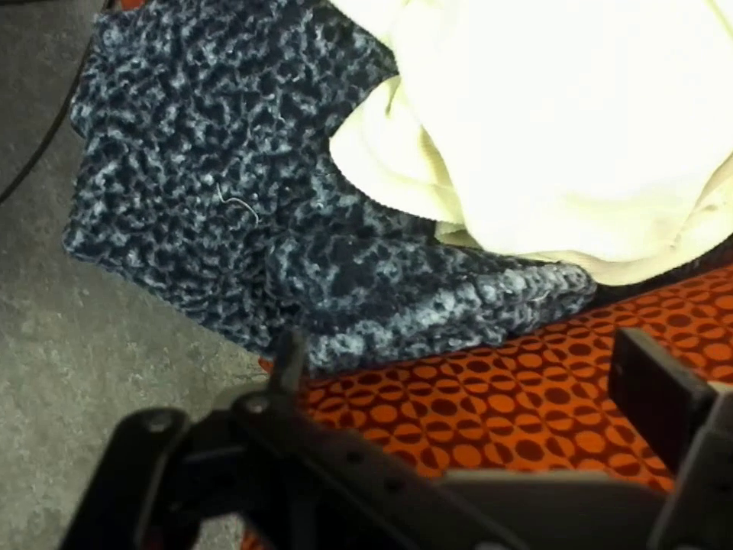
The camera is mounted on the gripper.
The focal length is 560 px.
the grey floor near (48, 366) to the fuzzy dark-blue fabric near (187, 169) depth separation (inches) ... 26.1
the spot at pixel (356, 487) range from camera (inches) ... 3.3
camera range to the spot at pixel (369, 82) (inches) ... 11.0
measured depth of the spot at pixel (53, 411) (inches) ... 38.8
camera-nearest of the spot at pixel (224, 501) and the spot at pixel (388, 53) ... spot at pixel (224, 501)
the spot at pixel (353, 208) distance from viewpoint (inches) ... 11.7
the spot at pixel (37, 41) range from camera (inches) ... 32.2
